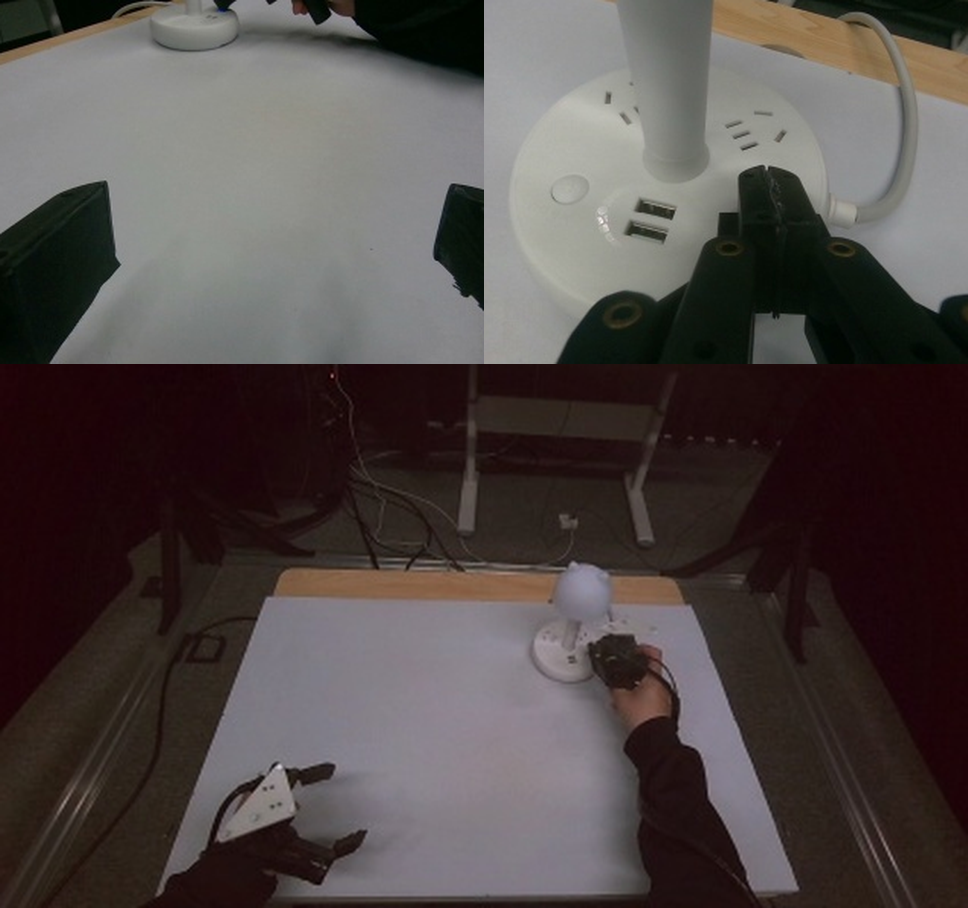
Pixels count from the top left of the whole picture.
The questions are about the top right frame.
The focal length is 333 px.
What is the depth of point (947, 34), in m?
1.685
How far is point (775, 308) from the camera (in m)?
0.079
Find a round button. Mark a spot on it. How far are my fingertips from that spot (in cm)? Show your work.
Where the fingertips would meet: at (758, 199), depth ≈ 11.2 cm
Round button: at (570, 187), depth ≈ 11.5 cm
Ahead = object depth − fingertip depth = 11.5 − 11.2 = 0.3 cm
Right of the fingertips ≈ -6.5 cm
Down from the fingertips ≈ -0.4 cm
Distance = √(ahead² + right² + down²) = √(0.3² + (-6.5)² + (-0.4)²) = 6.5 cm
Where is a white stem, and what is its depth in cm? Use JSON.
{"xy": [669, 81], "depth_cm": 8.8}
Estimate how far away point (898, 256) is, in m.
0.146
